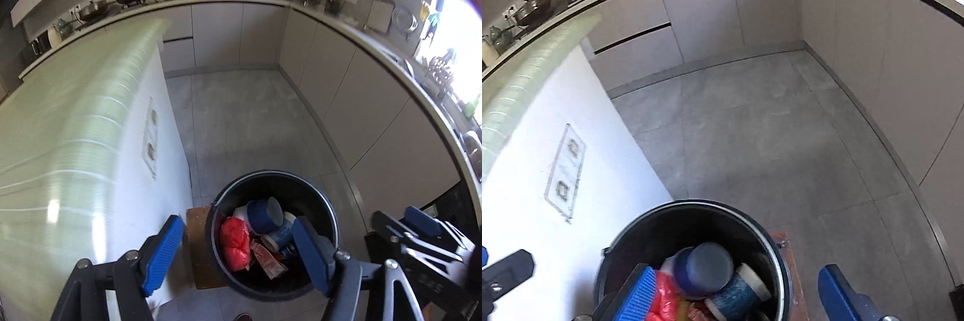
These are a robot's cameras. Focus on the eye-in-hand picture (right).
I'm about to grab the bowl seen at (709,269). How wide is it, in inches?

3.4 in

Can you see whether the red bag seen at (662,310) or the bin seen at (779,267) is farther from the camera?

the red bag

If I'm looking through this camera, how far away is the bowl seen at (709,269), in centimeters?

36.8 cm

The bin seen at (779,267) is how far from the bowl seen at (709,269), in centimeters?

12.6 cm

